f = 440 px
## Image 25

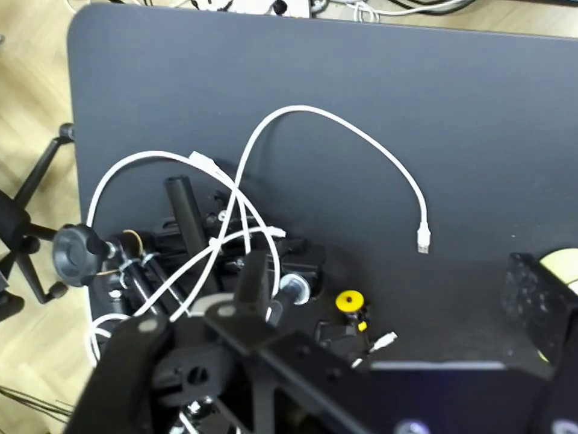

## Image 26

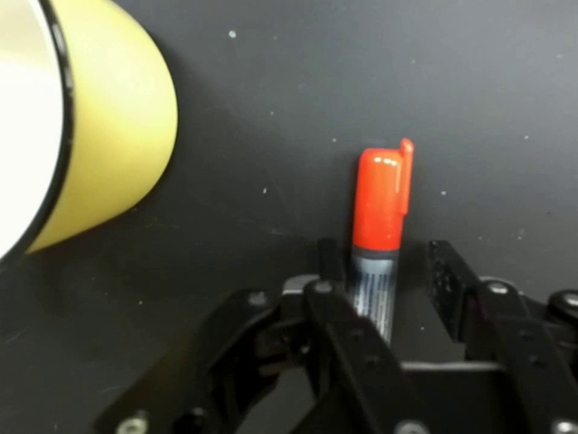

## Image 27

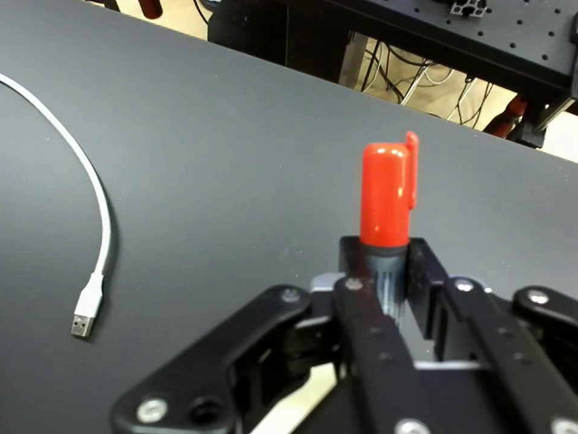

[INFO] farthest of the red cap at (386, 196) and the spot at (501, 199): The spot at (501, 199).
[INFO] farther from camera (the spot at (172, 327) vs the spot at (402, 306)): The spot at (172, 327).
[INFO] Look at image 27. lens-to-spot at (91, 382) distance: 280 mm.
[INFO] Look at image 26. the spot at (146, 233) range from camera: 185 mm.
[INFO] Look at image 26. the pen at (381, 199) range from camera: 157 mm.
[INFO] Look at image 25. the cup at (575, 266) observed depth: 445 mm.
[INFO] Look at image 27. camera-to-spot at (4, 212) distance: 318 mm.
